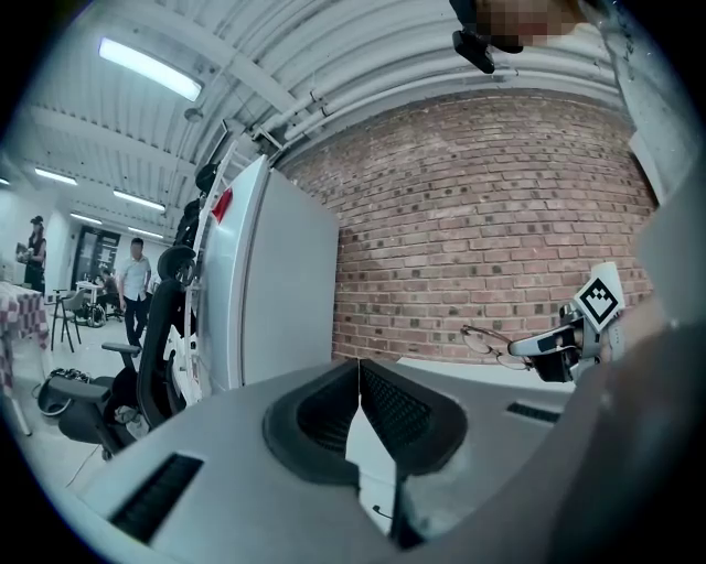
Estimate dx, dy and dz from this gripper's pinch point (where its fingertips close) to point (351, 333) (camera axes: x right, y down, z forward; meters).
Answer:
(-0.028, 0.237, 0.772)

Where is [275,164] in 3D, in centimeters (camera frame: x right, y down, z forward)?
(-98.8, -143.7, 170.5)

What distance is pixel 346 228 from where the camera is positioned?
1005 mm

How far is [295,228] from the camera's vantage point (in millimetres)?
660

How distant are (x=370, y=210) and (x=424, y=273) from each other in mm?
488

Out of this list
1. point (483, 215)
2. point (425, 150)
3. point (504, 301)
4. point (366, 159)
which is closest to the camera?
point (504, 301)

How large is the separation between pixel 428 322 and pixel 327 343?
50.4 centimetres

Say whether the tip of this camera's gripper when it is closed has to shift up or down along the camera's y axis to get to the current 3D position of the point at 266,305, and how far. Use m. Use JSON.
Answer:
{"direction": "down", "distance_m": 0.037}

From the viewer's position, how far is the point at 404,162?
2.847 feet

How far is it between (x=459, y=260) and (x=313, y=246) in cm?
66.7

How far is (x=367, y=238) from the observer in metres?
0.92

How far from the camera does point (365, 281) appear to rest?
0.89m

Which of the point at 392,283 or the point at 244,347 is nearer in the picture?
the point at 244,347

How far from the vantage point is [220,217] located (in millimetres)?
575

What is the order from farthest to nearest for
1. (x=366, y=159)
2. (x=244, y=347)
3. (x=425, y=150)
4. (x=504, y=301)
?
1. (x=366, y=159)
2. (x=425, y=150)
3. (x=504, y=301)
4. (x=244, y=347)

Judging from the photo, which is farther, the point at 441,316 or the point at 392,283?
the point at 392,283

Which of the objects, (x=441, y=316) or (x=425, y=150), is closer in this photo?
(x=441, y=316)

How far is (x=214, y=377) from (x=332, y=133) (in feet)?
6.48

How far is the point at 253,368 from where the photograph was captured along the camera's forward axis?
0.47m

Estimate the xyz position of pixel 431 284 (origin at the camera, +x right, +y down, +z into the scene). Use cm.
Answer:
(35.0, 2.1, 71.7)

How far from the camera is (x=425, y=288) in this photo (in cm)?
73.1

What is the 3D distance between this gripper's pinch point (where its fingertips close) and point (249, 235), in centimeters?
55.5

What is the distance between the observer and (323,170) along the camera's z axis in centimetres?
122.4

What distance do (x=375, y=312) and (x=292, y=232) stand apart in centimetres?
54.2

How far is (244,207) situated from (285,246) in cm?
20.6

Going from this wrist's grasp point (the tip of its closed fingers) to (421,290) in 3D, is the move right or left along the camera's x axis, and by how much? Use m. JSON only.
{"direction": "right", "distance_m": 0.301}

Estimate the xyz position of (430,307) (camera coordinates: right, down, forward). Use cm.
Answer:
(34.0, 12.5, 70.5)
